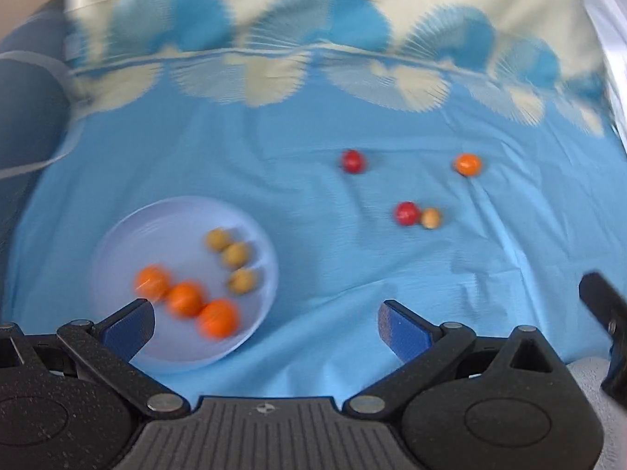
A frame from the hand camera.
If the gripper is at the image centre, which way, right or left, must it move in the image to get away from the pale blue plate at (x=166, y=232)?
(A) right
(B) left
A
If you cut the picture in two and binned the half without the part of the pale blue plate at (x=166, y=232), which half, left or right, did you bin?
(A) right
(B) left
A
